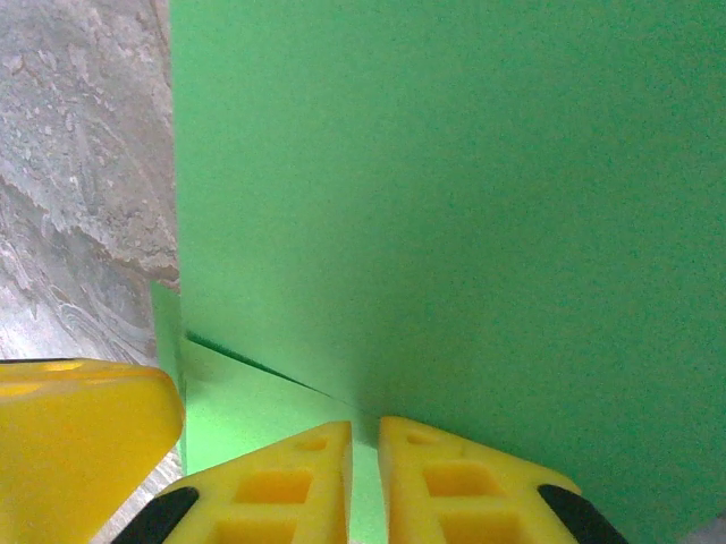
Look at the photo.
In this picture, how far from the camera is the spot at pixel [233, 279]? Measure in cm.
~11 centimetres
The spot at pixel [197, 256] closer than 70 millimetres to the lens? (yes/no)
no
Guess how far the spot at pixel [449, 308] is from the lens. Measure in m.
~0.08 metres
